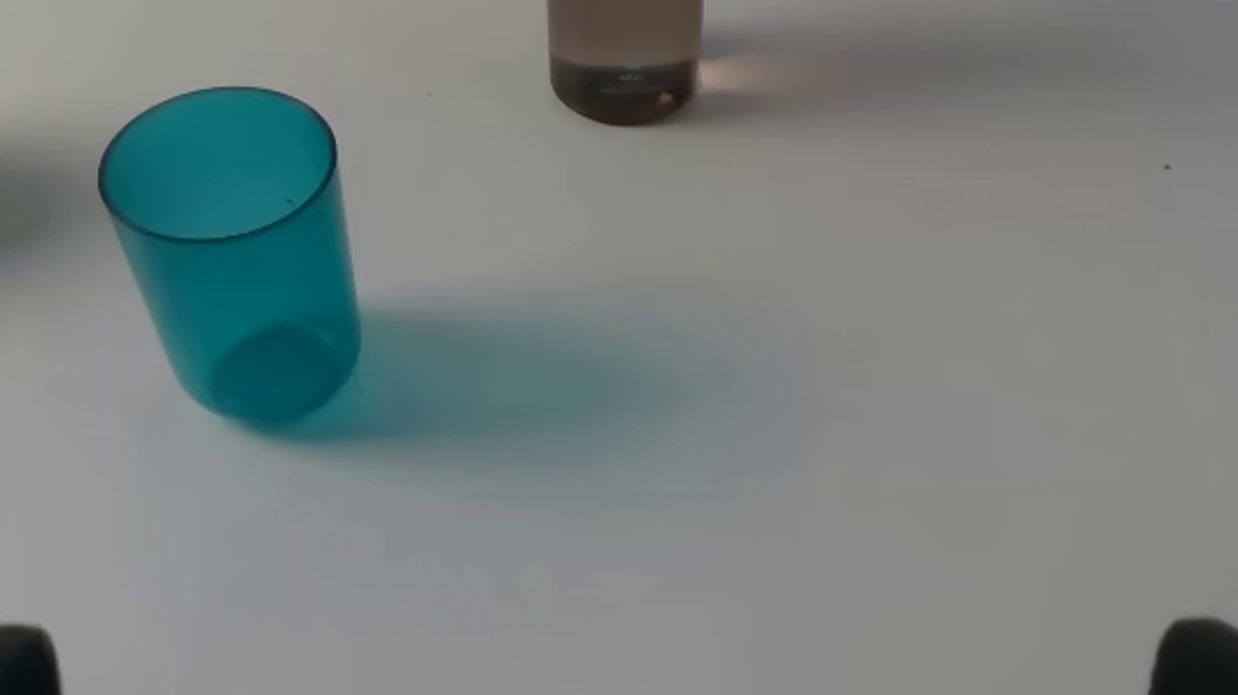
**Let's figure out how wide the teal cup is. A rough figure will do.**
62 millimeters.

**Estimate the actual length of the teal cup. A rough figure will do.**
109 millimeters.

